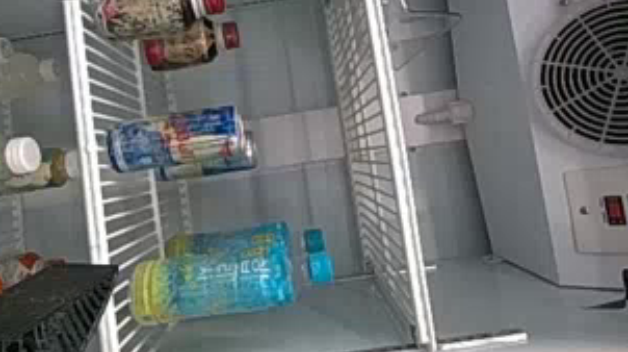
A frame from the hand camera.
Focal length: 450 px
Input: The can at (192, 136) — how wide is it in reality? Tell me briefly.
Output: About 0.05 m.
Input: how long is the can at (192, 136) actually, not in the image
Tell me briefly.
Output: It's about 0.13 m long.
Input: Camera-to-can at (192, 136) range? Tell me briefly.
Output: Looks like 0.44 m.
